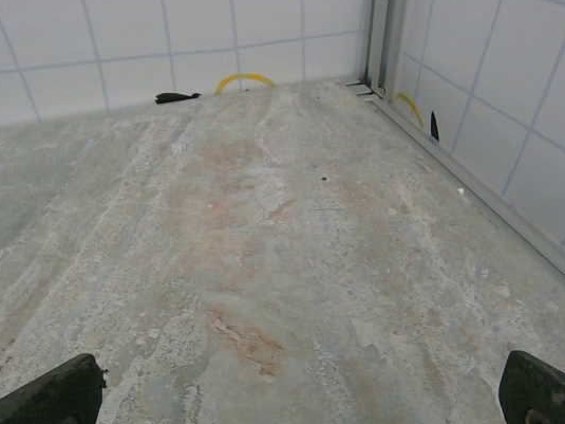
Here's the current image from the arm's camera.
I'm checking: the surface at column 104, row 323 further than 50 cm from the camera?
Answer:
No.
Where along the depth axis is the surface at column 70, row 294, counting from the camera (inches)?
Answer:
9.3
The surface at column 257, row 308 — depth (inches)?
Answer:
8.9
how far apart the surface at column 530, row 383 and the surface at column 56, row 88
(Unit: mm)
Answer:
481
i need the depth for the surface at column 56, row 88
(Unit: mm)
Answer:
433
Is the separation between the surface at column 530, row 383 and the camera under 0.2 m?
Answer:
Yes.
